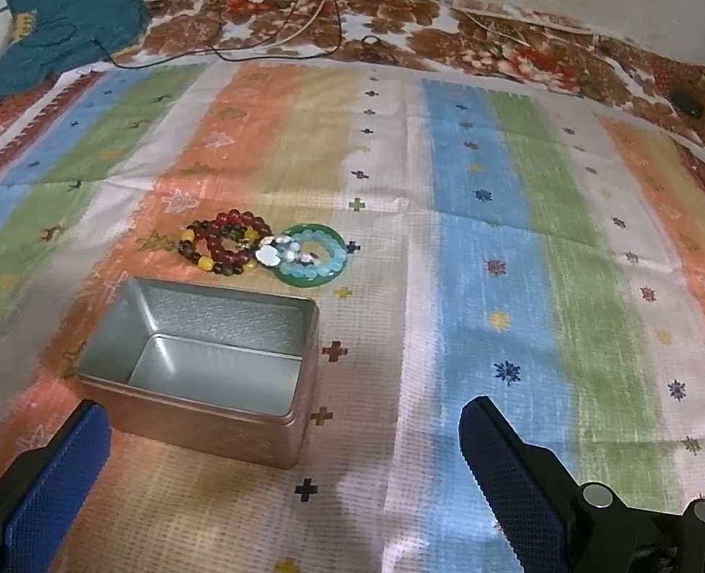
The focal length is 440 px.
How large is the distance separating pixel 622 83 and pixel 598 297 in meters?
0.67

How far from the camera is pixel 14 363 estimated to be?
0.919 feet

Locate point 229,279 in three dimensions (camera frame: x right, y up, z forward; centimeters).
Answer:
(-10.9, 0.6, 38.2)

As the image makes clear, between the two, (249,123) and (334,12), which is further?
(334,12)

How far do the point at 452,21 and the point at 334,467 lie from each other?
92.4 centimetres

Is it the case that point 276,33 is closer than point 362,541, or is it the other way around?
point 362,541

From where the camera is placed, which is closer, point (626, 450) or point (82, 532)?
point (82, 532)

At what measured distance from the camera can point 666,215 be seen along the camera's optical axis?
19.93 inches

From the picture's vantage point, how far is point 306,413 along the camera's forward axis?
275 millimetres

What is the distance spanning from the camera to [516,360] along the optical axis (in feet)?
1.11

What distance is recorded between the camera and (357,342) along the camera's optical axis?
34.0 cm

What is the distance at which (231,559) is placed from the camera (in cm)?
21.1

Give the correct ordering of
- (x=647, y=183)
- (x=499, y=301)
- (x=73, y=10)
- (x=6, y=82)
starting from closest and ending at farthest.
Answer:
(x=499, y=301)
(x=647, y=183)
(x=6, y=82)
(x=73, y=10)

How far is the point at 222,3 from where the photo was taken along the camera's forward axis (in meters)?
0.89

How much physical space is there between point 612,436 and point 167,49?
3.179ft

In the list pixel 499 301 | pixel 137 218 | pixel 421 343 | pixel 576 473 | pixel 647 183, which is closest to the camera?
pixel 576 473

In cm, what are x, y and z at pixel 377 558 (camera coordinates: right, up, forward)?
(1.9, -15.7, 22.2)

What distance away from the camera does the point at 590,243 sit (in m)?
0.44

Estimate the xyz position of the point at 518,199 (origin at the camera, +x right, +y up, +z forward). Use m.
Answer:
(0.195, 0.099, 0.482)

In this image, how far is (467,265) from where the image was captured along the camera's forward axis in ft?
1.32

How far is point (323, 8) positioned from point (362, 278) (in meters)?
0.79

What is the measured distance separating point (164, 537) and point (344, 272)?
0.26m

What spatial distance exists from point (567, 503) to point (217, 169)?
1.624 ft
